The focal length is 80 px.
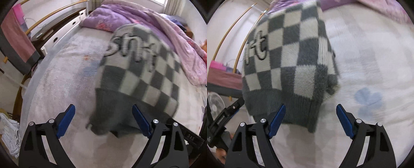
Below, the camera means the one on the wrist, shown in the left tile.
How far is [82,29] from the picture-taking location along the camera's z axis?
407 millimetres

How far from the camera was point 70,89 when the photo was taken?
0.251 meters

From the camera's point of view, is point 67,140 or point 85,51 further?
point 85,51

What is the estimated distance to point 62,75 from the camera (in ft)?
0.887

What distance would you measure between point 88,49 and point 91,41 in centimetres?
6.4

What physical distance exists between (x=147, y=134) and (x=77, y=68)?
11.30 inches

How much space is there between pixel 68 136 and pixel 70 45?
393 mm

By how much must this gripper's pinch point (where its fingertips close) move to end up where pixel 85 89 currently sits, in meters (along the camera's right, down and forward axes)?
(-0.061, -0.015, 0.122)

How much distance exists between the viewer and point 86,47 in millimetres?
333

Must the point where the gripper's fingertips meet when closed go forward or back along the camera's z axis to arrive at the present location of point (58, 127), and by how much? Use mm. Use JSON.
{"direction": "back", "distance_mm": 74}

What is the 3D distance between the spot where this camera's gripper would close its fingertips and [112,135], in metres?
0.144

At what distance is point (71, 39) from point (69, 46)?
6.1 cm

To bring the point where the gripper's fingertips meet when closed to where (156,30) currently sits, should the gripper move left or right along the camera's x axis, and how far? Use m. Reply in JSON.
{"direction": "right", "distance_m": 0.359}

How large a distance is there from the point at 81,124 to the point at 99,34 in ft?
1.408

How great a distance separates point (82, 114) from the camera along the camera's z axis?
0.221 m

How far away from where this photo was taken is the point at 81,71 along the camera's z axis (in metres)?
0.278

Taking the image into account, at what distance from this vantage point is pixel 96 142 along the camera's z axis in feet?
0.620

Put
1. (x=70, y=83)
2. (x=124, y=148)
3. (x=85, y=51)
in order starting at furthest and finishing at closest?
(x=85, y=51), (x=70, y=83), (x=124, y=148)

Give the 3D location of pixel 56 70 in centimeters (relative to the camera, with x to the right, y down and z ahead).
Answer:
(-19.0, -5.1, 27.8)

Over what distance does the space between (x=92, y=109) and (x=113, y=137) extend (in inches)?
4.43

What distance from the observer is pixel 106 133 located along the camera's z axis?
0.661ft

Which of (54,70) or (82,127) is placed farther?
(54,70)

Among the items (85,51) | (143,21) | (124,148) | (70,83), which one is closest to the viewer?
(124,148)

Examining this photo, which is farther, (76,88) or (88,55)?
(88,55)

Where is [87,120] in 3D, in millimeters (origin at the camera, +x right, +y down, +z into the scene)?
(-49, 110, 215)

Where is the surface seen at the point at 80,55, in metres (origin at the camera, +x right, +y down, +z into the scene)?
(-0.101, -0.116, 0.310)

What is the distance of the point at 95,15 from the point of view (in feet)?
1.264
